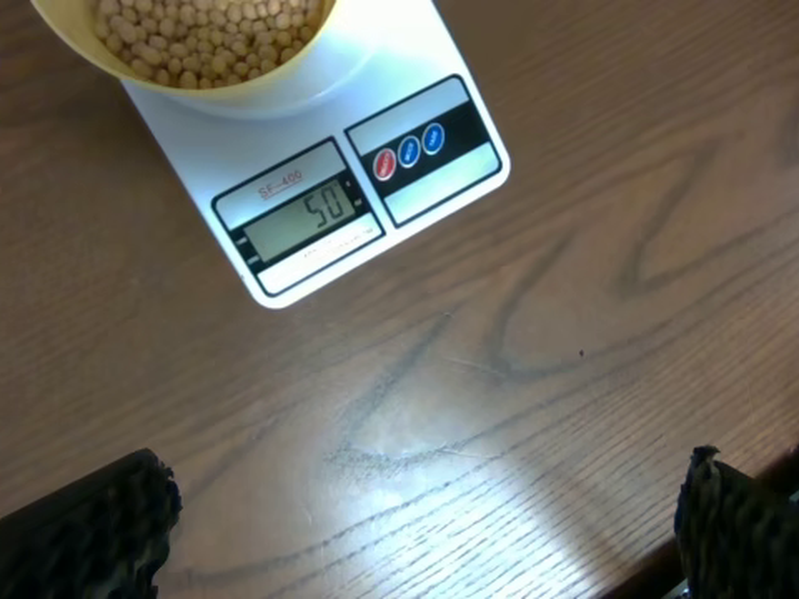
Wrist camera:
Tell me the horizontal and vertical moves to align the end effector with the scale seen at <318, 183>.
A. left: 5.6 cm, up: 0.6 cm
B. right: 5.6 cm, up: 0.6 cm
A
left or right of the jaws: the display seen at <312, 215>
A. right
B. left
B
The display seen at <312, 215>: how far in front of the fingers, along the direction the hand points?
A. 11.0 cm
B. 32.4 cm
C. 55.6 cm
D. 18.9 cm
D
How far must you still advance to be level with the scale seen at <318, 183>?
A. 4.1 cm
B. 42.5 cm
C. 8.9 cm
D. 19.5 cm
D
